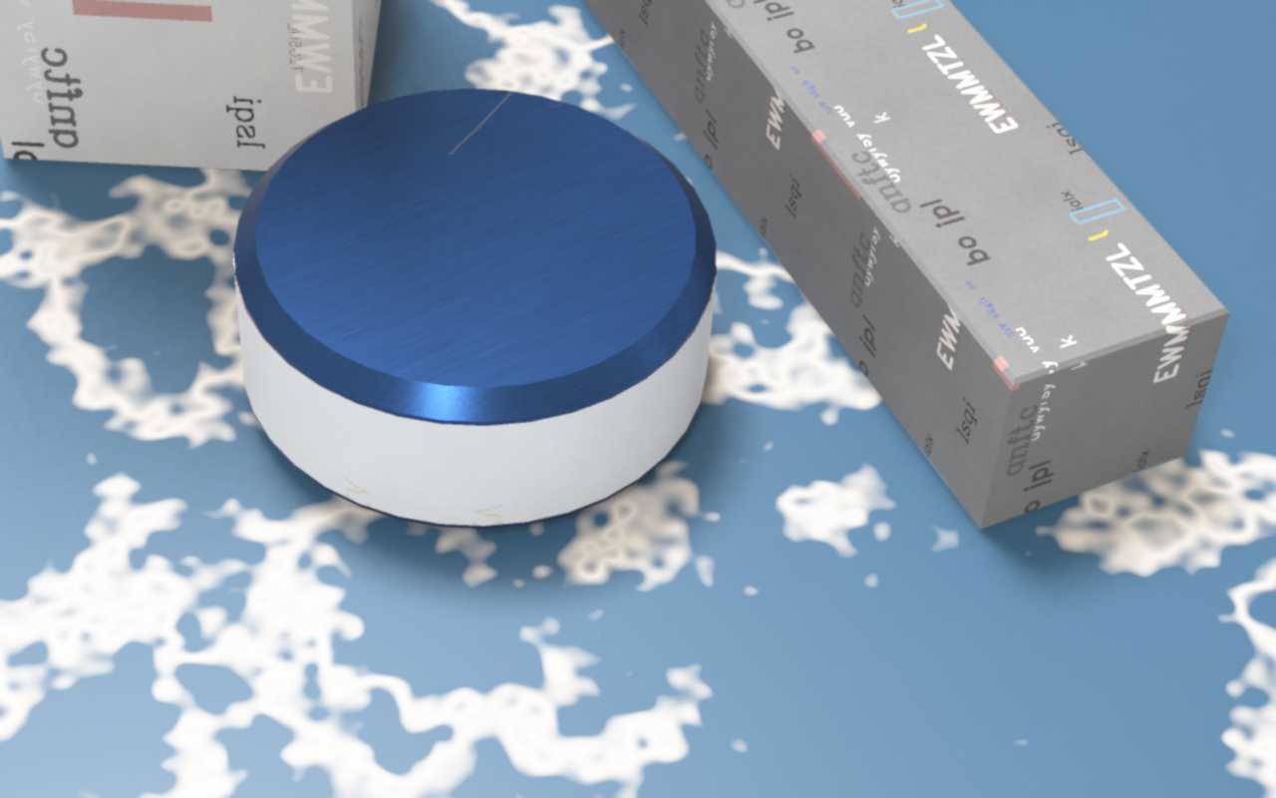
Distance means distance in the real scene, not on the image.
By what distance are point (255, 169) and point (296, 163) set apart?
0.168ft

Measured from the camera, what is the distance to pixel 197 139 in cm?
50.3

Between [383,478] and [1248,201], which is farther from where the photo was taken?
[1248,201]

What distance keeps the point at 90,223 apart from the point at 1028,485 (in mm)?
187

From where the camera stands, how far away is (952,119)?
0.473 m

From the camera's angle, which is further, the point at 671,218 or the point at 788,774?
the point at 671,218

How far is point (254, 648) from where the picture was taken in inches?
16.84

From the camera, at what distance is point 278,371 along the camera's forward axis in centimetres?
43.7

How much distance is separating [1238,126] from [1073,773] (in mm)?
175

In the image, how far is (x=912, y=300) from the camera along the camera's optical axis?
45.2 centimetres

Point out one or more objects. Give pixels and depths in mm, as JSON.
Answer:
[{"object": "can", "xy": [475, 307], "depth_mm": 436}]

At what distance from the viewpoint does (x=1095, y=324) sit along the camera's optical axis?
43.7cm

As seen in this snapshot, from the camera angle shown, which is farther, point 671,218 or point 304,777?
point 671,218

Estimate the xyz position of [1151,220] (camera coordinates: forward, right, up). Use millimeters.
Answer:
(514, 103, 36)

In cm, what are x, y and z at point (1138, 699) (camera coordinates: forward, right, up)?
(43.0, 8.4, -5.0)

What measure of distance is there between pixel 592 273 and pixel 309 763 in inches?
3.82

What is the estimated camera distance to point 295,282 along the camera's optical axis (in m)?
0.438

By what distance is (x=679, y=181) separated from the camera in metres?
0.462
